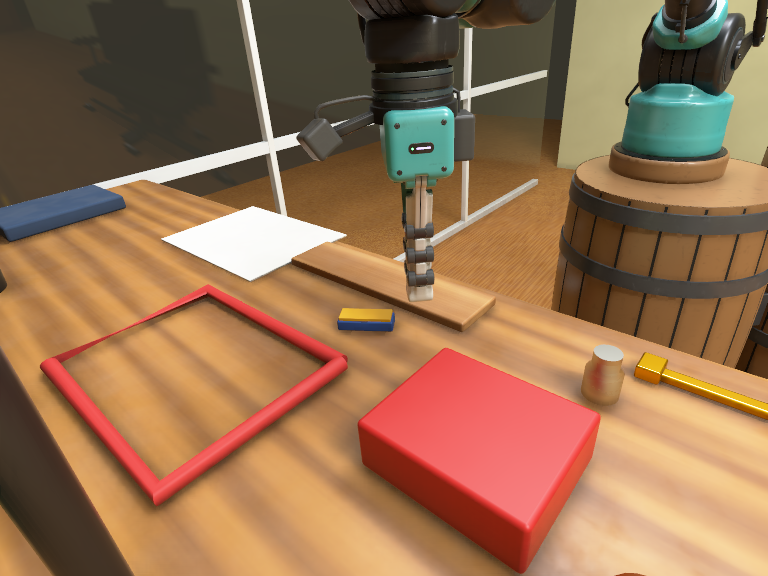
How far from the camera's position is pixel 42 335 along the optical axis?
0.53 metres

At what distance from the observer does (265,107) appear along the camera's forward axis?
57.63 inches

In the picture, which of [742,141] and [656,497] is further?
[742,141]

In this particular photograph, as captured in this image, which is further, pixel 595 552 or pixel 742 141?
pixel 742 141

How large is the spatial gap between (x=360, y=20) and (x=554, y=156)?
3.80 m

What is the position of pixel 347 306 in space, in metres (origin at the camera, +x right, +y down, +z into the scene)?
(-0.043, 0.022, 0.543)

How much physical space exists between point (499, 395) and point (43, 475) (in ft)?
0.88

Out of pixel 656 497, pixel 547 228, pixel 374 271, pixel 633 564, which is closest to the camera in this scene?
pixel 633 564

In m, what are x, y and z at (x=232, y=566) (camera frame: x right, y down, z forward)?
(-0.093, 0.171, 0.286)

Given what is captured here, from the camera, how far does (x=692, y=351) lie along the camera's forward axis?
33.66 inches

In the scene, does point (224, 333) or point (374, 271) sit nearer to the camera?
point (224, 333)

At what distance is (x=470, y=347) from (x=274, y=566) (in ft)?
0.85

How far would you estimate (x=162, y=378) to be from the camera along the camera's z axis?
0.45 metres

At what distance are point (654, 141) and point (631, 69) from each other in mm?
2621

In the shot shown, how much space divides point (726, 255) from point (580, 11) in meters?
2.91

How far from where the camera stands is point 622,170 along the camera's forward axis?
0.89 m

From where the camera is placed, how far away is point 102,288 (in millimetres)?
624

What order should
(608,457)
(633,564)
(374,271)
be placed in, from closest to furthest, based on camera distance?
(633,564)
(608,457)
(374,271)

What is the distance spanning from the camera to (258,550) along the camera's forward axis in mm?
294

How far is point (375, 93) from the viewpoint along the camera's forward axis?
35.3 cm

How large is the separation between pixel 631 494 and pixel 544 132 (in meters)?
4.79

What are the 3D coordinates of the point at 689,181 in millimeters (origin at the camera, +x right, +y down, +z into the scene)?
(546, -190, 831)

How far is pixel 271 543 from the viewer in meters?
0.30
